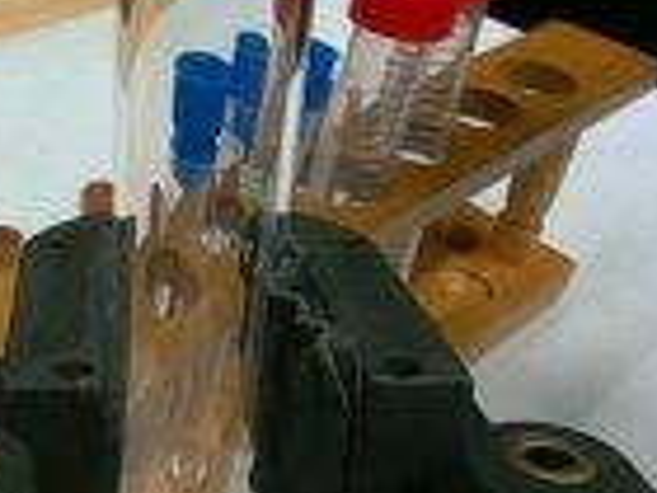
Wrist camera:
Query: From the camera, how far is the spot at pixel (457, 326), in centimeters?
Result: Approximately 31.4 cm.
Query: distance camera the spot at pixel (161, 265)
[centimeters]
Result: Maybe 7.5 cm.
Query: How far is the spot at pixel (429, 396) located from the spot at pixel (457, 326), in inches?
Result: Roughly 9.5 in.
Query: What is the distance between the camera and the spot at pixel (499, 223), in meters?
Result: Maybe 0.349 m.
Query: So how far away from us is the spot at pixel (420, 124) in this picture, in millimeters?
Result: It's 241 mm away.
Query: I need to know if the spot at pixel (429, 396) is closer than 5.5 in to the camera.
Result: yes
